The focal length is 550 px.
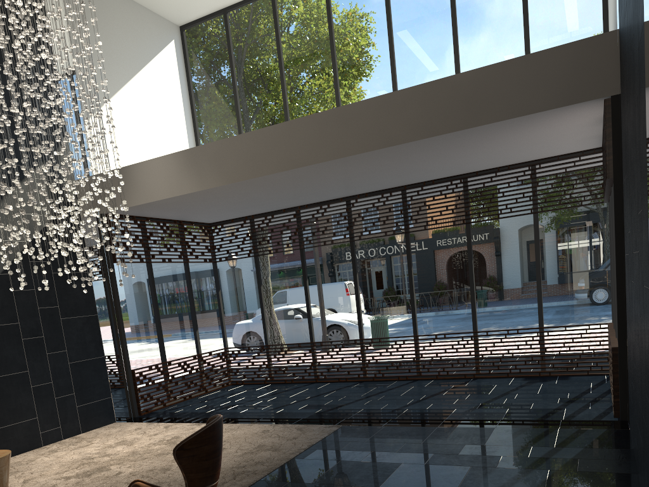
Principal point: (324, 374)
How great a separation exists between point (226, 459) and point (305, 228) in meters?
4.67

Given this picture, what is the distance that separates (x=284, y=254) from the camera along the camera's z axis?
28.9 ft

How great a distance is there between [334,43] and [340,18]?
32 centimetres

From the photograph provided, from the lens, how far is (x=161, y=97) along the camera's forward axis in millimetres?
8446

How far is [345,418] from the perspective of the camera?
20.6ft

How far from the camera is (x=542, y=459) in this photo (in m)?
4.20

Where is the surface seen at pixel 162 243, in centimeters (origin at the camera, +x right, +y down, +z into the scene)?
(-248, -202, 837)

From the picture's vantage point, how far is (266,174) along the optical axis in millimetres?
6115

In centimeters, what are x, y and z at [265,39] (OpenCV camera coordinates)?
(-89, -508, 829)

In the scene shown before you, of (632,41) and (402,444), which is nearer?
(632,41)

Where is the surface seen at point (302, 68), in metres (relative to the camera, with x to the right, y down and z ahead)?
(-0.33, -4.55, 8.12)

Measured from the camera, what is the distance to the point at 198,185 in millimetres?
6539

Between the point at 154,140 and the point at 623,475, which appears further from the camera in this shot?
the point at 154,140

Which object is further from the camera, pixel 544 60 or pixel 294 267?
pixel 294 267

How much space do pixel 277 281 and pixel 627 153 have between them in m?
5.99

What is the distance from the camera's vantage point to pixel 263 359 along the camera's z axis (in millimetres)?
9268

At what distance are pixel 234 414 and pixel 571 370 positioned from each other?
4.48 meters

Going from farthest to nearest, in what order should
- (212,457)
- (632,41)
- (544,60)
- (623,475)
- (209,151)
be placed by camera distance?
(209,151), (544,60), (623,475), (632,41), (212,457)

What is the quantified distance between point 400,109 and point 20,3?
354 cm

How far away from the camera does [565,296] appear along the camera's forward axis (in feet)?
23.4

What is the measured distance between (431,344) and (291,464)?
12.8ft

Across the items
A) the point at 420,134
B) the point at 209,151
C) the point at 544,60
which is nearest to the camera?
the point at 544,60

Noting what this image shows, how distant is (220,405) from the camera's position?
7.90 metres
